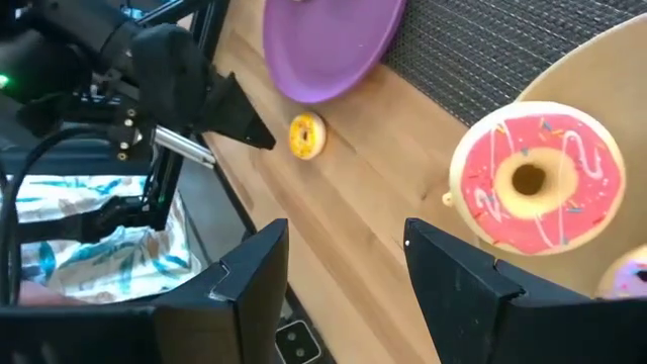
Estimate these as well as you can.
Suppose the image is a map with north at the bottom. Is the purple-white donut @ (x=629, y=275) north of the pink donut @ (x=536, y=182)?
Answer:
yes
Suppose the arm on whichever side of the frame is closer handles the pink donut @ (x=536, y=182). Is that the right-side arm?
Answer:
yes
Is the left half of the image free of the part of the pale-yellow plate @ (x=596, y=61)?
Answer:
yes
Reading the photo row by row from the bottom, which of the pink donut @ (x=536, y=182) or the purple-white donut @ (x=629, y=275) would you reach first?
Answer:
the purple-white donut
